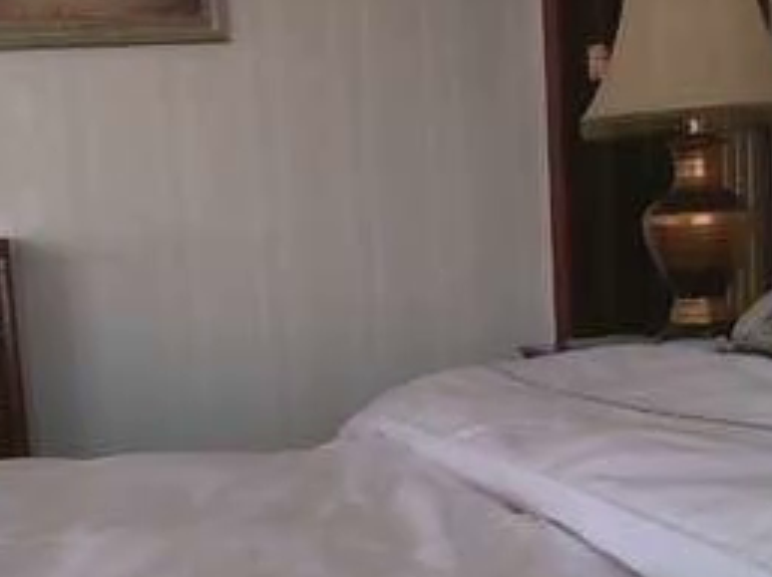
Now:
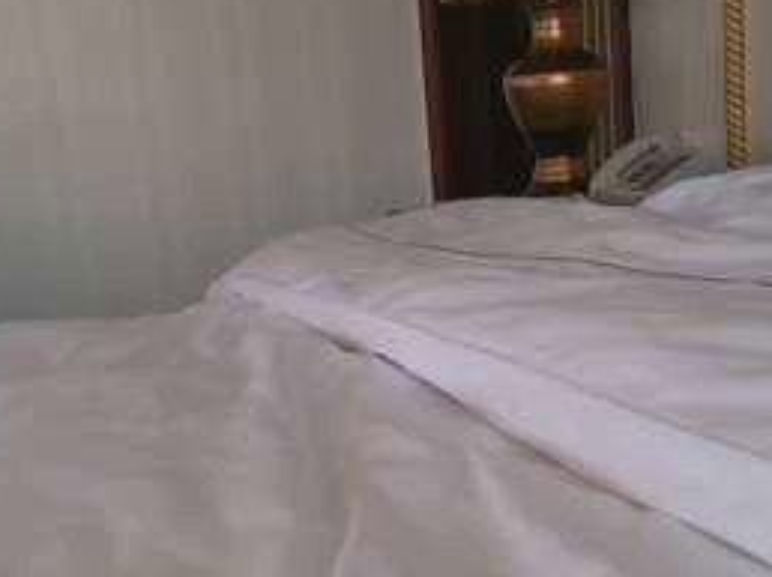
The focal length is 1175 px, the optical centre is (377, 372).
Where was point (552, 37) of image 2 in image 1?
[696, 177]
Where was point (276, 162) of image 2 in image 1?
[398, 289]
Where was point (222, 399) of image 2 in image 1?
[391, 565]
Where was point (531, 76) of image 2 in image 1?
[672, 215]
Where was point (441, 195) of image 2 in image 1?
[566, 331]
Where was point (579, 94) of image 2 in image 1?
[722, 235]
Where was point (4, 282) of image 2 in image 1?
[123, 396]
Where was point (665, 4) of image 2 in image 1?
out of view
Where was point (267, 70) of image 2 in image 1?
[394, 197]
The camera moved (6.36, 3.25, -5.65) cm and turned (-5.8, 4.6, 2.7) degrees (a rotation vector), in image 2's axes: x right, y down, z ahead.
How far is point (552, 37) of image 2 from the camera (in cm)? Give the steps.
Same point in image 1: (696, 177)
Lens distortion: small
Corrected for the turn = (696, 177) rotated by (5.8, -4.6, -2.7) degrees = (590, 44)
Disparity in x = 590 − 552 = 38 px
Pixels from centre = 590 − 377 = 213 px
Depth = (focal length × move right − pixels from centre × move ahead) / disparity = (1175 × 6.36 − 213 × (-5.65)) / 38 = (7473 − (-1203.45)) / 38 = 8676.45 / 38 = 228.3 cm
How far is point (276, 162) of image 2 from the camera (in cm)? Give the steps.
Same point in image 1: (398, 289)
Lens distortion: small
Corrected for the turn = (398, 289) rotated by (5.8, -4.6, -2.7) degrees = (296, 169)
Disparity in x = 296 − 276 = 20 px
Pixels from centre = 296 − 377 = -81 px
Depth = (focal length × move right − pixels from centre × move ahead) / disparity = (1175 × 6.36 − (-81) × (-5.65)) / 20 = (7473 − 457.65) / 20 = 7015.35 / 20 = 350.8 cm
